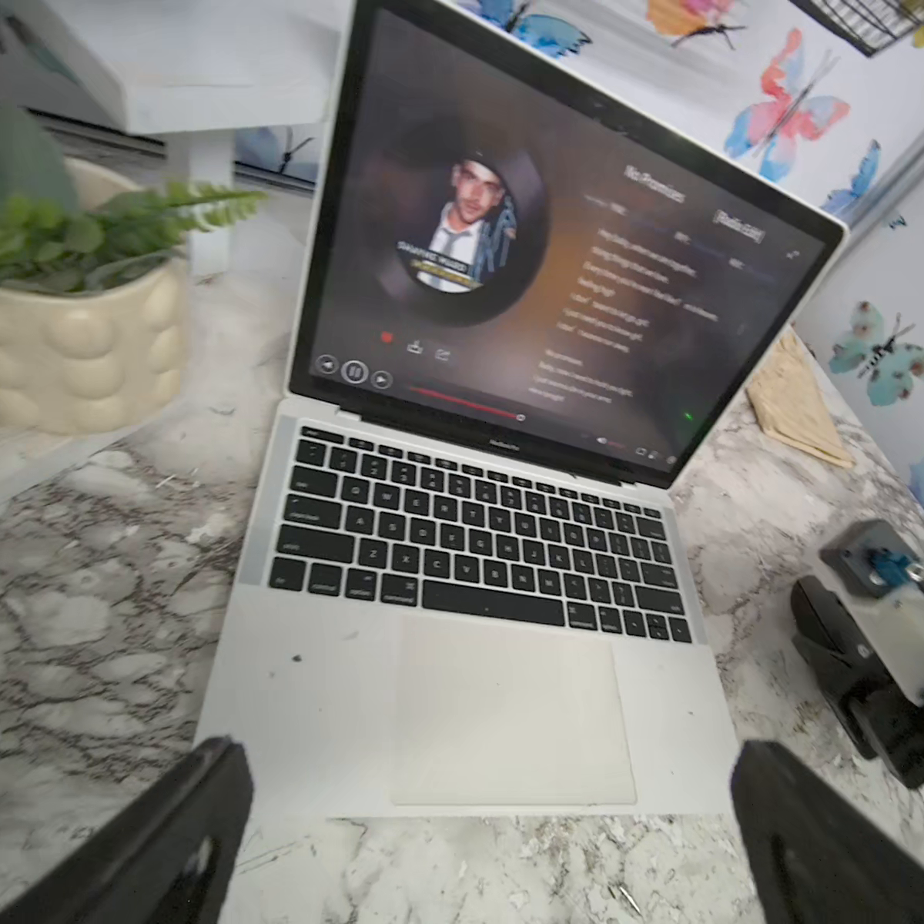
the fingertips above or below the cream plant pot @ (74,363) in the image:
below
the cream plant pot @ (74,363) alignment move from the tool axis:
178 mm left, 26 mm up
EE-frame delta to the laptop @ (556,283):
40 mm right, 42 mm up, 253 mm forward
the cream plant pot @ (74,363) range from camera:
223 mm
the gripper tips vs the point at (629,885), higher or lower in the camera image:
higher
